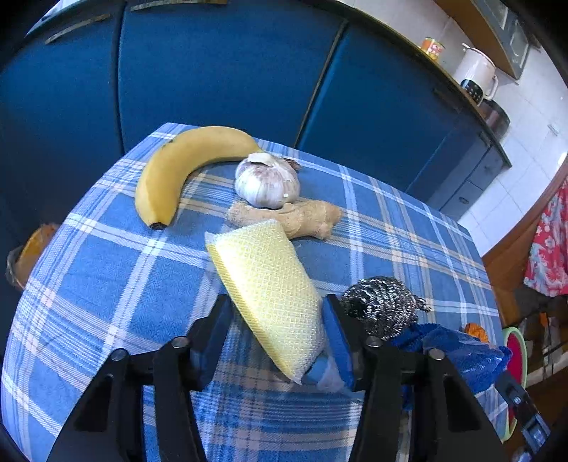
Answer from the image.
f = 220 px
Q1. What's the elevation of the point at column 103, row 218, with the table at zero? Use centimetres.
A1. 0

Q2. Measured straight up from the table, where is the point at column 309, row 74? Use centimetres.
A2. 8

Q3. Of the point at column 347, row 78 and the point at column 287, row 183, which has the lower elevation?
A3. point at column 287, row 183

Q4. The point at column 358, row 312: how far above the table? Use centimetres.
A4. 3

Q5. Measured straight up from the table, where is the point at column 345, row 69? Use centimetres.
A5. 11

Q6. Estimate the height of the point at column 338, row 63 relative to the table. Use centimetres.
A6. 12

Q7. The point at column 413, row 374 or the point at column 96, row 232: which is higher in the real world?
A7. point at column 413, row 374

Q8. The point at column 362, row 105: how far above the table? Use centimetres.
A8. 5

